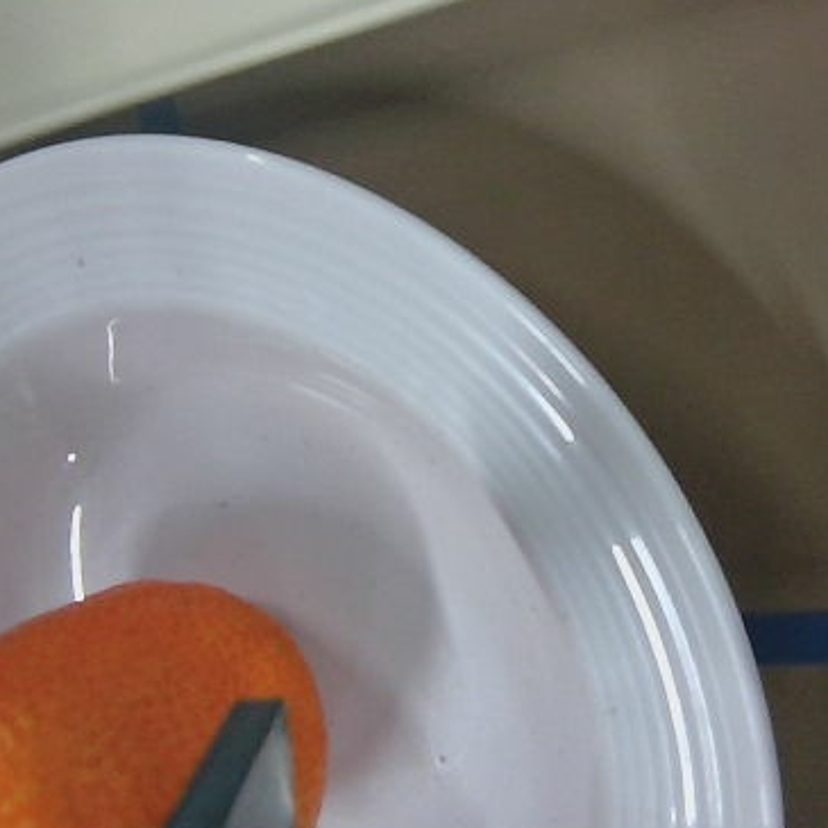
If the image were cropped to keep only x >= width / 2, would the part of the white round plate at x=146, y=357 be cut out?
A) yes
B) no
A) yes
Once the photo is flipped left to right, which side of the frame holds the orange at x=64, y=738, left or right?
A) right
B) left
A) right
